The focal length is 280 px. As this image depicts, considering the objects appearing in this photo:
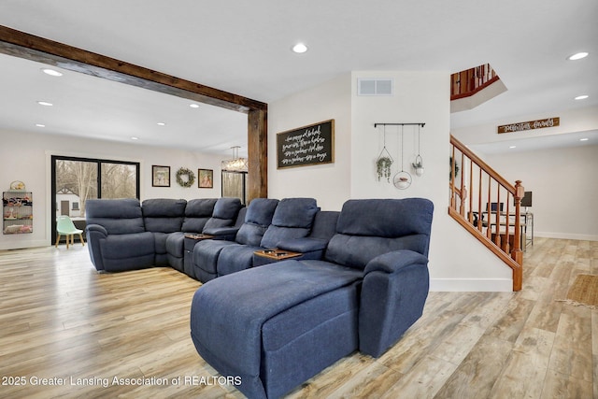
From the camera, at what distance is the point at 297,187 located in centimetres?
391

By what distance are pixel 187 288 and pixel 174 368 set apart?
1.63m

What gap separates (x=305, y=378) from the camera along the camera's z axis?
4.89ft

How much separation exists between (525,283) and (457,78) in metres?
3.56

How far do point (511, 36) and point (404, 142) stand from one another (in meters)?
1.30

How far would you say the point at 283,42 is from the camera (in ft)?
8.71

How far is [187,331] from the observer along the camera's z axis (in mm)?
2170

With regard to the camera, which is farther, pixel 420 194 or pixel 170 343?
pixel 420 194

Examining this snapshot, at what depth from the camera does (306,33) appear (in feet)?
8.20

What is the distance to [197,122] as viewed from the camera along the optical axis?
5.41 meters

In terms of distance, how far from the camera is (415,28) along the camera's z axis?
2.42 metres

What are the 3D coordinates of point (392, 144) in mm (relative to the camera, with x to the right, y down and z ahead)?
(1101, -647, 3260)

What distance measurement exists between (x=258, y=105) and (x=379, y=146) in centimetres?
204

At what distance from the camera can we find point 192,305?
1641 millimetres

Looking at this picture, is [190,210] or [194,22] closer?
[194,22]

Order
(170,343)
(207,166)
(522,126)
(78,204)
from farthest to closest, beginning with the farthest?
(207,166) > (78,204) > (522,126) > (170,343)

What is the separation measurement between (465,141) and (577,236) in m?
3.57

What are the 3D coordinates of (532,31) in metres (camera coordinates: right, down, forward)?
(2.09, -1.50, 2.49)

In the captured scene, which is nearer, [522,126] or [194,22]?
[194,22]

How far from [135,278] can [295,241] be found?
2.36 meters

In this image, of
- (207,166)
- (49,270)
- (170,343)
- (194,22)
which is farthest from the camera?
(207,166)

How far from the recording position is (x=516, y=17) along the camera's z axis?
2277 mm

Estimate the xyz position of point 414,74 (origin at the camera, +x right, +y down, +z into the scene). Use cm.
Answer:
(134, -145, 322)
